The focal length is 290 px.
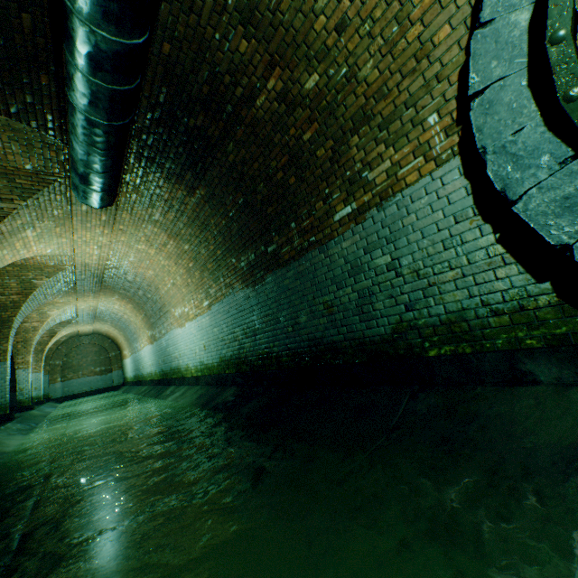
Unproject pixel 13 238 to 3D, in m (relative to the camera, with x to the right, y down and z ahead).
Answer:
(-5.84, -1.06, 6.14)

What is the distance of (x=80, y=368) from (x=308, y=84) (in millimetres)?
26214

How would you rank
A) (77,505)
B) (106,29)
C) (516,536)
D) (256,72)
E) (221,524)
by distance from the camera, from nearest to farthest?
(516,536) → (221,524) → (106,29) → (77,505) → (256,72)

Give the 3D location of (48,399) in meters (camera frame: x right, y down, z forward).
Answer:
(-16.73, 7.69, 20.09)

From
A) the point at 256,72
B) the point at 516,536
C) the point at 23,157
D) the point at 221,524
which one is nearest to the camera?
the point at 516,536

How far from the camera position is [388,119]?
9.57ft

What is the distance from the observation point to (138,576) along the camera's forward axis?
1.62 metres

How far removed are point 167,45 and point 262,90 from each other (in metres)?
1.20

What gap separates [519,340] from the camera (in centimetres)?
222

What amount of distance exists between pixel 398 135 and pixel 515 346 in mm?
2166

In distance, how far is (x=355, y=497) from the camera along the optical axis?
174 cm

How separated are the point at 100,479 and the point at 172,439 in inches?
49.2

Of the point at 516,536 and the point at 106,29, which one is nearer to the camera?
the point at 516,536

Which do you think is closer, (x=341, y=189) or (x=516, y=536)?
(x=516, y=536)

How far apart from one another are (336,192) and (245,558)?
3.45 m

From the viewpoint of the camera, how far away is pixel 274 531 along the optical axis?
177cm

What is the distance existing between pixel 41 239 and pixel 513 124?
895 centimetres

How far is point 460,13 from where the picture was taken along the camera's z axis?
2289 mm

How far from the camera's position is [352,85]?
305 cm

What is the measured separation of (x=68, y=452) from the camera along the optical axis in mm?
5133

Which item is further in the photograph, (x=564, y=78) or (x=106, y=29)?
(x=106, y=29)

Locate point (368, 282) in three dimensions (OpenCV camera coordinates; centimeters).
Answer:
(91, -8, 333)

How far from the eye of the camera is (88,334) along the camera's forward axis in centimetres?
2214
